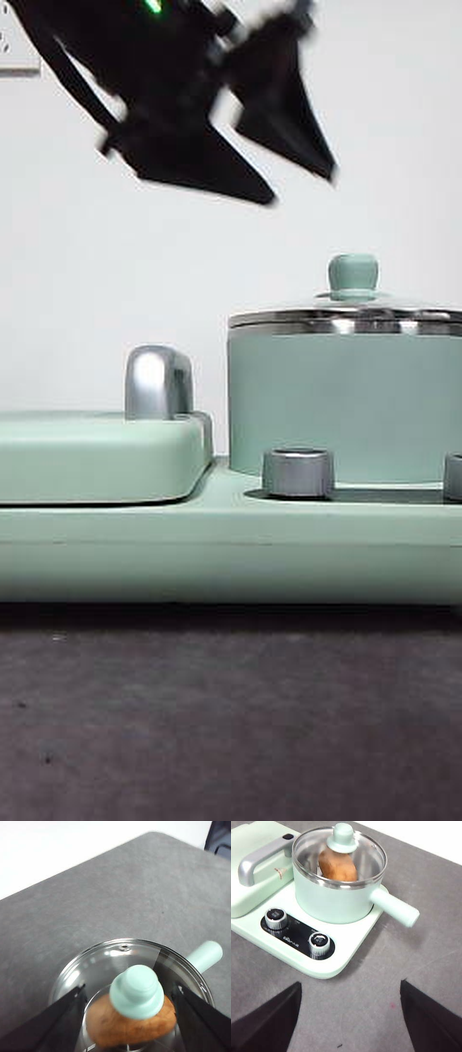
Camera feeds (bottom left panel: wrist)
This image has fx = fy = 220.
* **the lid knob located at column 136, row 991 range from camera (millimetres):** 179
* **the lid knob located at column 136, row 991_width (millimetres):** 45
